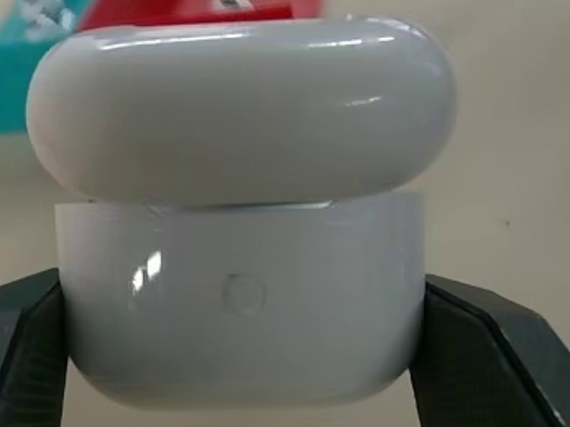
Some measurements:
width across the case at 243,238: 0.027 m
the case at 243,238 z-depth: 0.082 m
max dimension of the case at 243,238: 0.049 m
